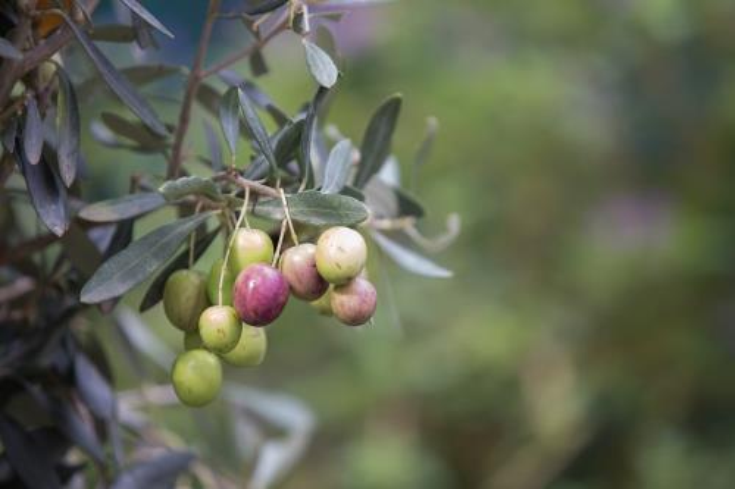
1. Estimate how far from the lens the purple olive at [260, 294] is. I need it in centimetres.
54 centimetres
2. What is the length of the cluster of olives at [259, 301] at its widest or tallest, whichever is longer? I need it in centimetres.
7 centimetres
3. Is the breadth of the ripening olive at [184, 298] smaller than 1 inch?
yes
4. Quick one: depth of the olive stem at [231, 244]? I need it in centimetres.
57 centimetres
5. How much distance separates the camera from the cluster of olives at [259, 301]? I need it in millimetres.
544 millimetres
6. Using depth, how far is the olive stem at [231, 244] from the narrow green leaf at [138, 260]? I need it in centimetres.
4 centimetres
